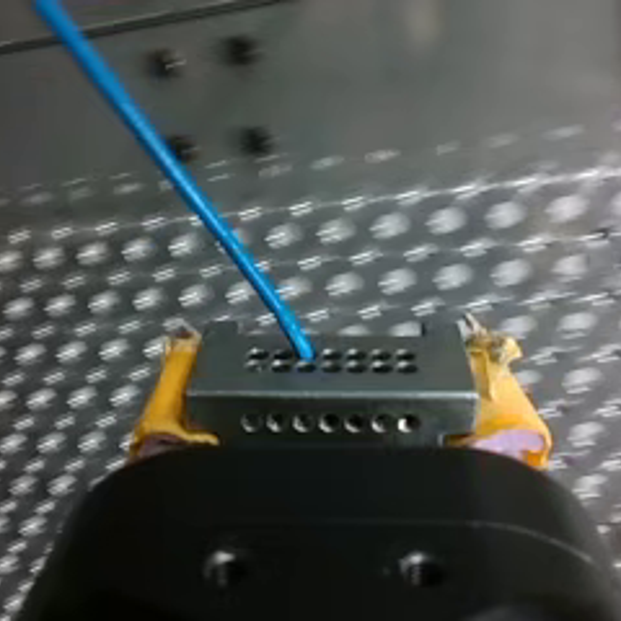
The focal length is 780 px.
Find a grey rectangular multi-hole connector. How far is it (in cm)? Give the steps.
Location: (381, 392)
Edges: (190, 384), (472, 384)
Apparent size = 472 - 190 = 282 px
True size ≈ 4.1 cm
Distance from the camera = focal length × true size / apparent size = 780 × 4.1 / 282 = 11.3 cm
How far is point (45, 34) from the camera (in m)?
0.292
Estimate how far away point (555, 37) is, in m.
0.253
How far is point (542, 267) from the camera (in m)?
0.272
